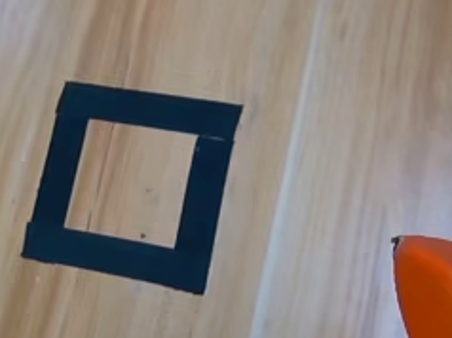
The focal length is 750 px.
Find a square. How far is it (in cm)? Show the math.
Position in the image: (183, 264)
Endpoints: (112, 275), (148, 94)
Size in the image = √((148 - 112)² + (275 - 94)²) = 185 px
Actual size ≈ 10.0 cm
Distance from the camera = focal length · actual size / size in the image = 750 · 10.0 / 185 = 40.5 cm
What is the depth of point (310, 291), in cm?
36.4
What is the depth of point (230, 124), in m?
0.39
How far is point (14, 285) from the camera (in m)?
0.41
